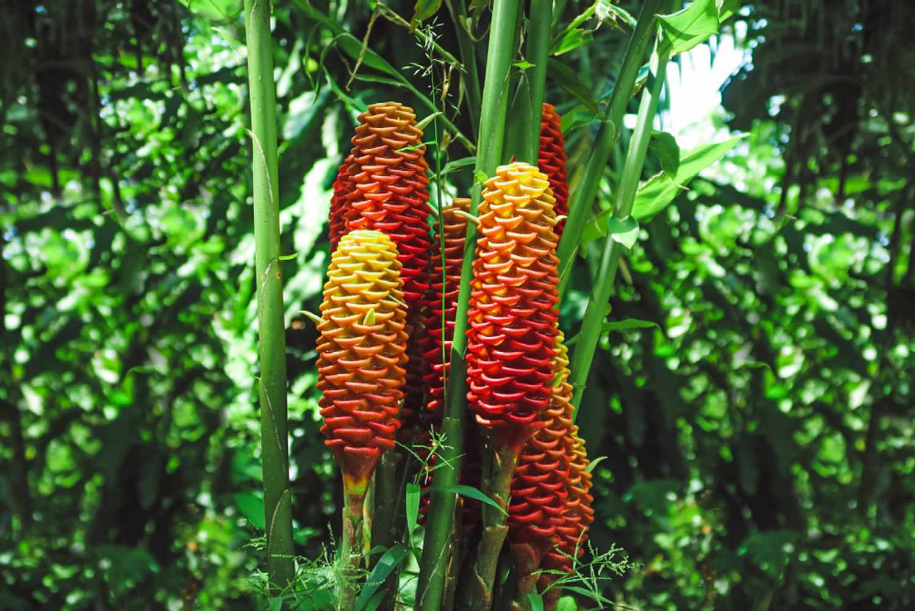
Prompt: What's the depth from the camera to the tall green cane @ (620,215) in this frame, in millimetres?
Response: 920 mm

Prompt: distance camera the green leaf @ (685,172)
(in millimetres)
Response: 963 mm

